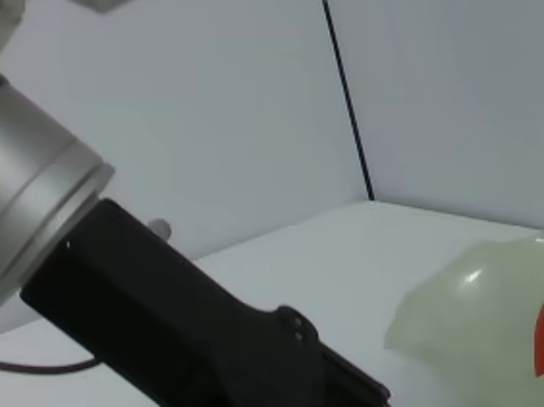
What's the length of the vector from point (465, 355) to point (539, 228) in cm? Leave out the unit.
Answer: 27.2
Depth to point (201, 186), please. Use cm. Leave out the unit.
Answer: 93.5
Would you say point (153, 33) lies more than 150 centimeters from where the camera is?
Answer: No.
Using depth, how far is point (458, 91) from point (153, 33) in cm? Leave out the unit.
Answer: 24.1
